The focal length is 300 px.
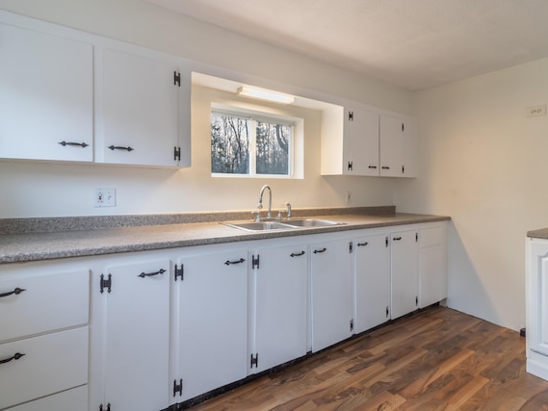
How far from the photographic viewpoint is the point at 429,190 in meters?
3.26

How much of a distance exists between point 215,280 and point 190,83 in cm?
123

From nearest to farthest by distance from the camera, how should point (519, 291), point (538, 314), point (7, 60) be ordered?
1. point (7, 60)
2. point (538, 314)
3. point (519, 291)

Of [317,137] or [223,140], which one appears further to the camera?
[317,137]

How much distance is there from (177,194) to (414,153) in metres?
2.59

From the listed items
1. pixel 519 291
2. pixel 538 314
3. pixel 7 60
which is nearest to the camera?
pixel 7 60

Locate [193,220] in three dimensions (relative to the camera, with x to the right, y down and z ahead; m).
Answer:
(-0.58, 0.11, 2.20)

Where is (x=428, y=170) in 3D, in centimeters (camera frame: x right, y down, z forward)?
(168, -38, 326)

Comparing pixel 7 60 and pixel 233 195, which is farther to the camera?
pixel 233 195

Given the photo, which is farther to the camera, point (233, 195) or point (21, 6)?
point (233, 195)

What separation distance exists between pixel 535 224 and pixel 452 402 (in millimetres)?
1720

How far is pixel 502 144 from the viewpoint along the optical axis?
8.77 ft

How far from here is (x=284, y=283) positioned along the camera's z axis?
6.34ft

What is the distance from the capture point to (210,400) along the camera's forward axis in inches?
67.7

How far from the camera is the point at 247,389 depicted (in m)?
1.82

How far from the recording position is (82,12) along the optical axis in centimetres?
171

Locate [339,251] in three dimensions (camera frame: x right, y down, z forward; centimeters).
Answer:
(48, 34, 220)

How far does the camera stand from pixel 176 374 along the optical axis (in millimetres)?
1589

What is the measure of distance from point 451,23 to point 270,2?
1.21 m

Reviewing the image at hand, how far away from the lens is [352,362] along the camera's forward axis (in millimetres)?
2103

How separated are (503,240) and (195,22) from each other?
10.1 ft

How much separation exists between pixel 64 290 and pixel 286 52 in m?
2.20

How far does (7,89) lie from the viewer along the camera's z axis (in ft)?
4.78
